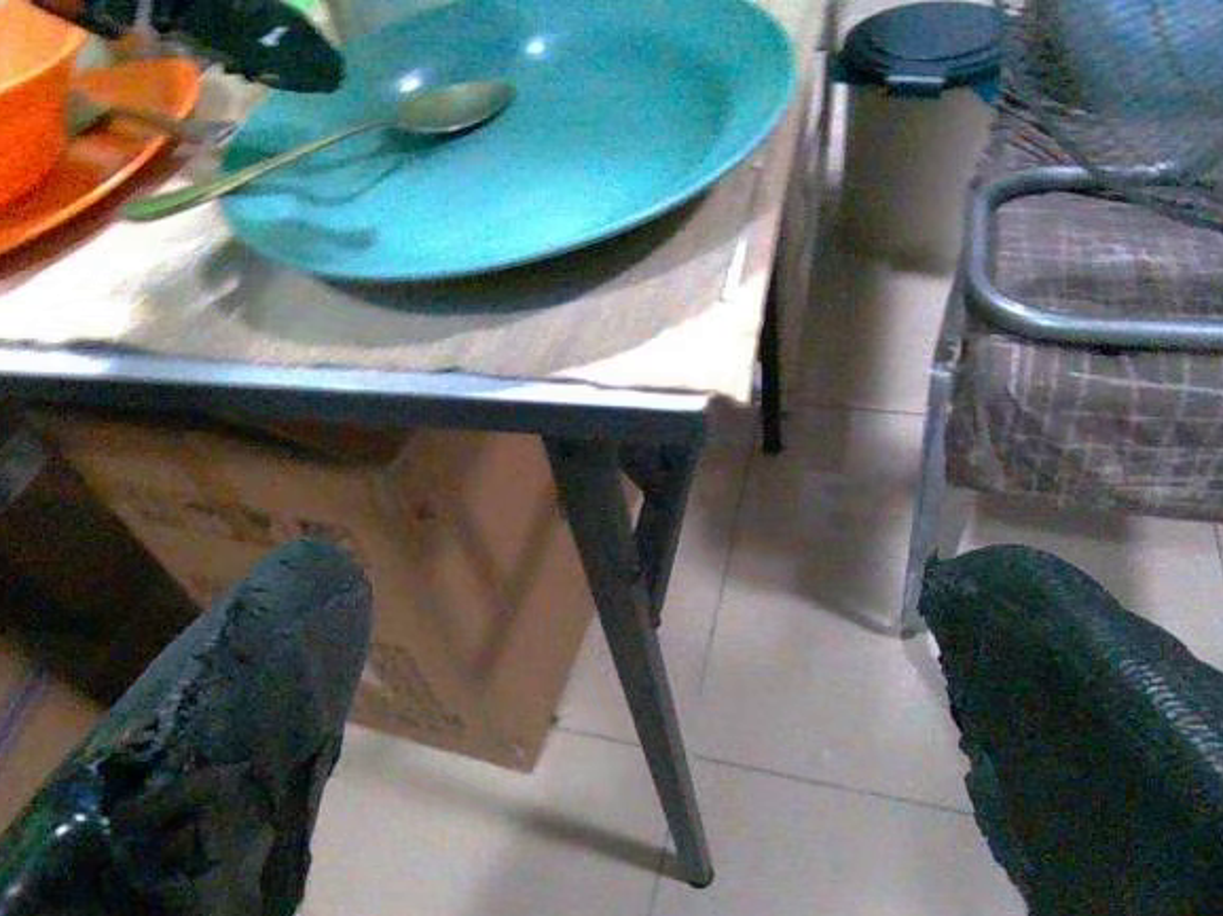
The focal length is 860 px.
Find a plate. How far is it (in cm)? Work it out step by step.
Position in the image: (648, 96)
Endpoints: (258, 182), (792, 67)
Apparent size = sqrt((792 - 258)^2 + (182 - 67)^2) = 546 px
True size ≈ 21.6 cm
Depth = focal length * true size / apparent size = 860 * 21.6 / 546 = 34.0 cm
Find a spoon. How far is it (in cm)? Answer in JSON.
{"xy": [460, 106], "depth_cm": 37.6}
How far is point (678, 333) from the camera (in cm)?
26.3
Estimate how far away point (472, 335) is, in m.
0.285
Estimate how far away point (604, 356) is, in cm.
26.3
